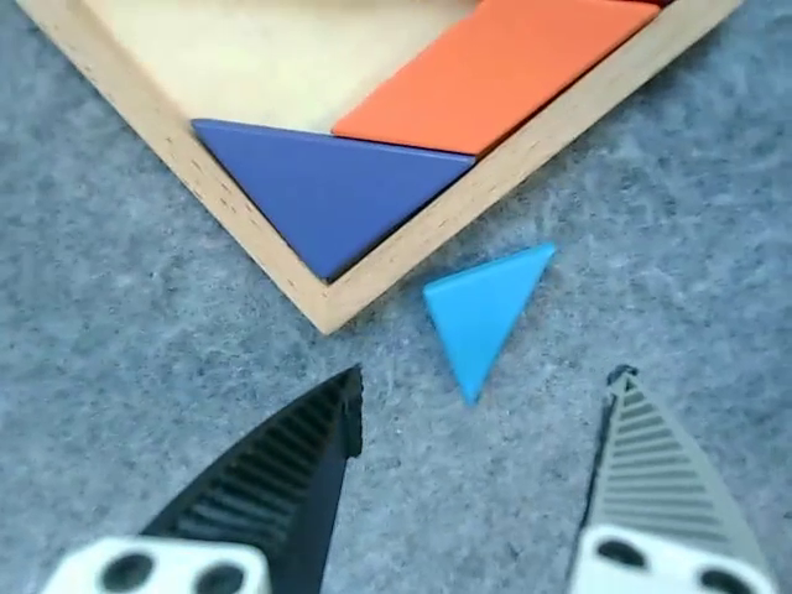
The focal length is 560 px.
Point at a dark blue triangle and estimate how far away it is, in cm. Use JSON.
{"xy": [328, 186], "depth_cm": 13.2}
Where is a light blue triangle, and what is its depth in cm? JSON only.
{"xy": [483, 311], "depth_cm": 14.0}
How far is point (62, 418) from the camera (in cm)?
16.4
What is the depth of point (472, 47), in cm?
12.2
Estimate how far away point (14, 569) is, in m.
0.182
